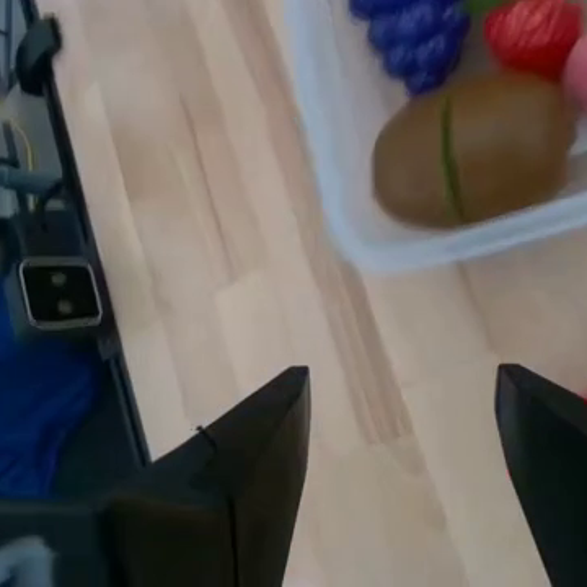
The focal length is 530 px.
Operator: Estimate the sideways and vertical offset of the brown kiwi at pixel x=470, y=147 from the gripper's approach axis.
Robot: Right by 0.026m, then up by 0.042m.
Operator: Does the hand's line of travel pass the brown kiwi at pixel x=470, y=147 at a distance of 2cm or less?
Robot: No.
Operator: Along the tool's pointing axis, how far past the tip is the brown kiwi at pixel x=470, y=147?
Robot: 0.071m.
